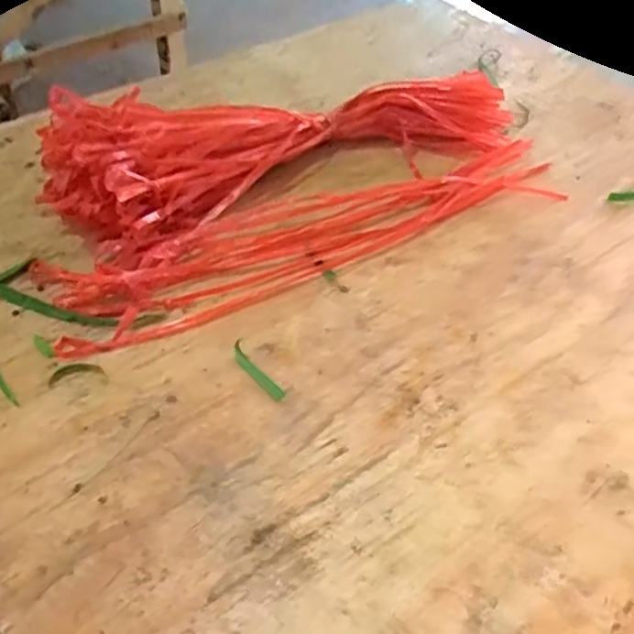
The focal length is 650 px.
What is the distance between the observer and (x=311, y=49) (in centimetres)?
59.9

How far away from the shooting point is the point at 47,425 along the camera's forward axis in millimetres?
323

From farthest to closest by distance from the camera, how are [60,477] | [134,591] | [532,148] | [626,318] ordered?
[532,148] > [626,318] > [60,477] > [134,591]

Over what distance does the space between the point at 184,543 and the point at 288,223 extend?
220mm

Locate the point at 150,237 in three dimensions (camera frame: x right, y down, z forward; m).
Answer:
(-0.101, -0.048, 0.393)

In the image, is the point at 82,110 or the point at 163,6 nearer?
the point at 82,110

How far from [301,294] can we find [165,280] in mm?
82

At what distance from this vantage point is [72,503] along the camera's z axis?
0.978 ft

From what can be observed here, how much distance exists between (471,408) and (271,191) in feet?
0.669

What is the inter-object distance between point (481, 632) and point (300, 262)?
0.229 meters

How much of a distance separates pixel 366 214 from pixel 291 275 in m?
0.076

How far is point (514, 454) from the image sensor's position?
32.5 cm

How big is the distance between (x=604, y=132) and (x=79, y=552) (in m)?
0.494

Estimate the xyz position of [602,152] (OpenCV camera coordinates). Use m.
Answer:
(0.226, -0.130, 0.513)

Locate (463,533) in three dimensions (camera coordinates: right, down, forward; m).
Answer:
(0.067, 0.100, 0.298)

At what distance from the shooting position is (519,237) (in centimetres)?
43.3

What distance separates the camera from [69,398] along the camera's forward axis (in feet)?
1.097

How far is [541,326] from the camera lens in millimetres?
383

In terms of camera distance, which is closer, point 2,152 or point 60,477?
point 60,477

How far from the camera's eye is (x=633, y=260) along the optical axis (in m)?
0.425

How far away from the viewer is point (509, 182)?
46.9 centimetres

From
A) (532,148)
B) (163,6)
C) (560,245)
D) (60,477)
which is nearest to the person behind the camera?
(60,477)
